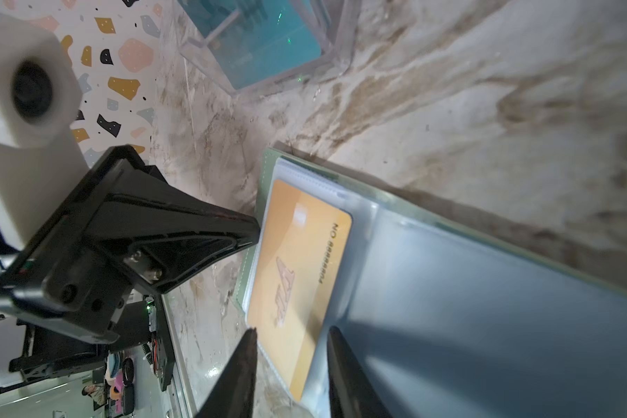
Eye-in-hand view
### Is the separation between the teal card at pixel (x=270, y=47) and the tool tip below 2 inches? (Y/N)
N

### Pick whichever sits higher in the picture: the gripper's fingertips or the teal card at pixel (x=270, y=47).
The teal card at pixel (x=270, y=47) is higher in the picture.

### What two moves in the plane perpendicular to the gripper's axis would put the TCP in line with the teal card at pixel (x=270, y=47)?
The alignment correction needed for the teal card at pixel (x=270, y=47) in the gripper's own frame is 1 centimeter to the left and 10 centimeters up.

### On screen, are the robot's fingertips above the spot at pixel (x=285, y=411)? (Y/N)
Y.

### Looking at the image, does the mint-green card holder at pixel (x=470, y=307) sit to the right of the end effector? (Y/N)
Y

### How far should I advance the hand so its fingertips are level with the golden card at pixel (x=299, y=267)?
The along-axis distance from the fingertips to the golden card at pixel (x=299, y=267) works out to 2 centimeters.

